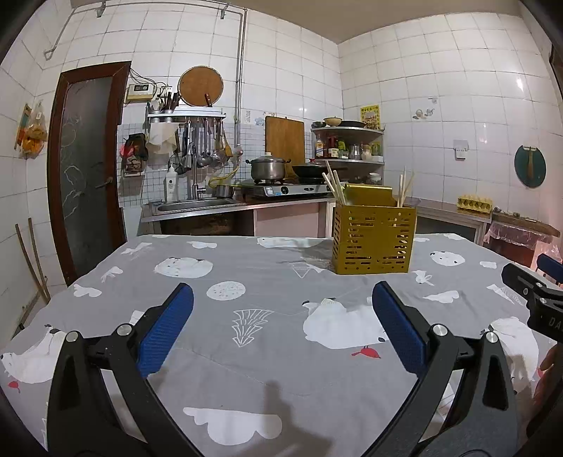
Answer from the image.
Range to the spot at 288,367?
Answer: About 18.0 cm.
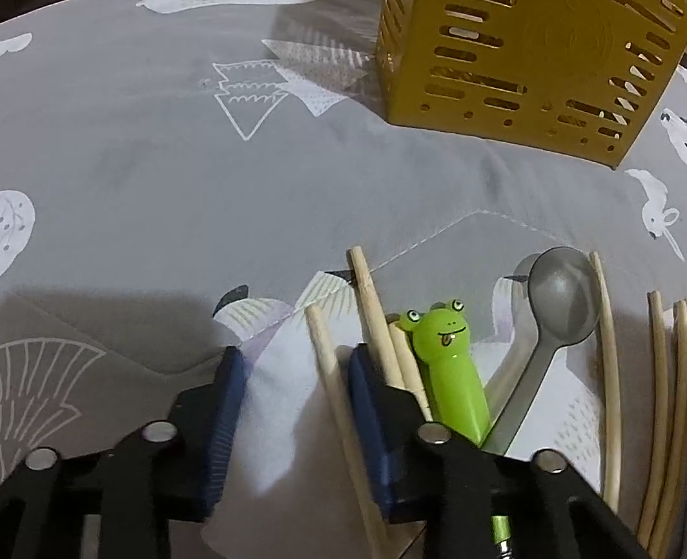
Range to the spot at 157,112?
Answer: About 16.6 cm.
